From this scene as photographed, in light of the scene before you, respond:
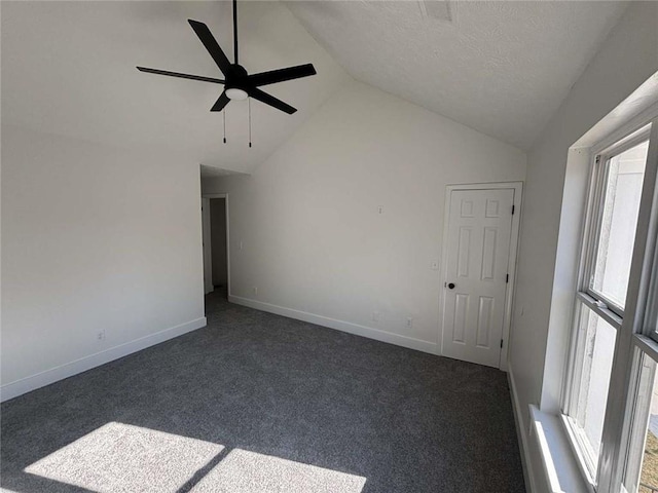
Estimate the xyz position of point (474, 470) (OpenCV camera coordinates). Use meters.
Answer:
(0.95, 1.47, 1.84)

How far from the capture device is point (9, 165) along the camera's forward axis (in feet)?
8.06

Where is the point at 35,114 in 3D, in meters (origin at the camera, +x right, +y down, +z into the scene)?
(-2.54, -1.14, 2.44)

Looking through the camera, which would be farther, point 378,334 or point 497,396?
point 378,334

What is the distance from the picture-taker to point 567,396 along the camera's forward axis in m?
1.53

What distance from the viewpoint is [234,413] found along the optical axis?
7.80 ft

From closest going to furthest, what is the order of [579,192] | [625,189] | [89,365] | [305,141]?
[625,189] → [579,192] → [89,365] → [305,141]

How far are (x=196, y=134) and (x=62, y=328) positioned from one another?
2.54 m

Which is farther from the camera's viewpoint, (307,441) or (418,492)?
(307,441)

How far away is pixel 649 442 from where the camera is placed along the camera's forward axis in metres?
0.86

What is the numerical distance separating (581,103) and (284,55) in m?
2.62

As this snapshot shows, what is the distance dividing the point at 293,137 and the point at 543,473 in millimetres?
4342

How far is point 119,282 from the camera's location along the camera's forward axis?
3305 millimetres

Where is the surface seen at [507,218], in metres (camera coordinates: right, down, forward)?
(1.90, -0.30, 3.00)

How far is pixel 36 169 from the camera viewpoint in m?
2.61

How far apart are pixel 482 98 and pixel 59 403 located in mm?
4269

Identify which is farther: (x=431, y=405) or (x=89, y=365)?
(x=89, y=365)

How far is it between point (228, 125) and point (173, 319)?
271cm

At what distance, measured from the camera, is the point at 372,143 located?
3.63 meters

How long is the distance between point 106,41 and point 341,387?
3.48 m

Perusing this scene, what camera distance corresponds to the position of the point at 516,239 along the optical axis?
2.96 m

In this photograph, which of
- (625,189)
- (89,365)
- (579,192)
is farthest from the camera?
(89,365)

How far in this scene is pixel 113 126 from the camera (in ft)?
9.44
